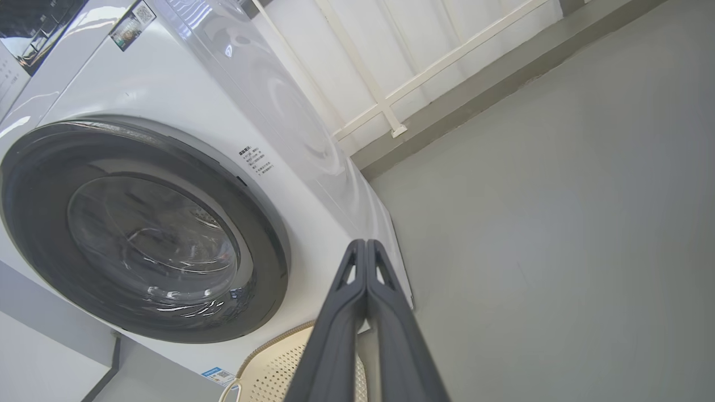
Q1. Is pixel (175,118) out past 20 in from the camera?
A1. No.

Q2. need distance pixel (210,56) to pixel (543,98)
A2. The 3D distance between pixel (210,56) and pixel (543,98) comes to 40.2 in.

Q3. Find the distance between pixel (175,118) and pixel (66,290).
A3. Taking depth into account, pixel (175,118) and pixel (66,290) are 15.7 in apart.

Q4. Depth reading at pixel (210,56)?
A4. In camera coordinates, pixel (210,56) has a depth of 14.7 in.

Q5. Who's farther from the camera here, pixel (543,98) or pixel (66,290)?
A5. When pixel (543,98) and pixel (66,290) are compared by camera distance, the farther is pixel (543,98).

